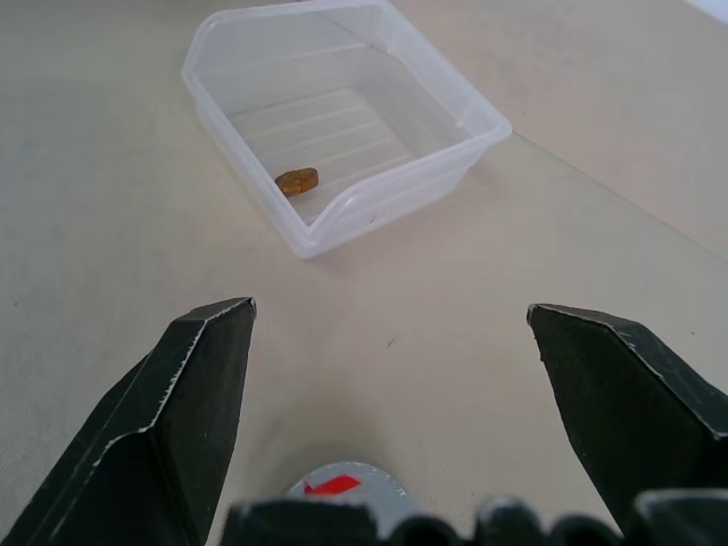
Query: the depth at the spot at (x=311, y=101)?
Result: about 10.9 in
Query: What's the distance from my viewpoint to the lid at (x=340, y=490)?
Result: about 6.1 in
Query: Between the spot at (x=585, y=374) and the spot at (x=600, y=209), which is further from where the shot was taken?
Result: the spot at (x=600, y=209)
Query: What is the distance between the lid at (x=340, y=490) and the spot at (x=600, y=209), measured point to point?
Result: about 10.5 in
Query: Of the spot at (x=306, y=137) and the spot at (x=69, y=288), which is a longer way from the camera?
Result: the spot at (x=306, y=137)
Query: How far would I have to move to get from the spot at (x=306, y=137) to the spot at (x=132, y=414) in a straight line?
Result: about 8.6 in
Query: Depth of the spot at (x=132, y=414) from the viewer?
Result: about 2.3 in
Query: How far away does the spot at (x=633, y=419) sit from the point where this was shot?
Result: about 2.7 in
